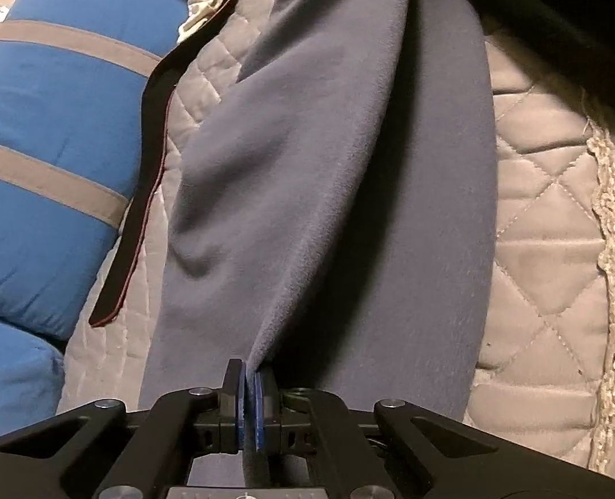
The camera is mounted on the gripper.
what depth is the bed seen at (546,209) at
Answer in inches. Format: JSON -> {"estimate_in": 6.4}
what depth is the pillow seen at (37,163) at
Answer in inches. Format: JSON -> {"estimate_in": 18.6}
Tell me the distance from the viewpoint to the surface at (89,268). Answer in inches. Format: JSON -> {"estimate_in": 19.8}
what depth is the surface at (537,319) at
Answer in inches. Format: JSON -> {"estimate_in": 5.8}
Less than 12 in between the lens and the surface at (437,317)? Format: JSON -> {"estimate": true}
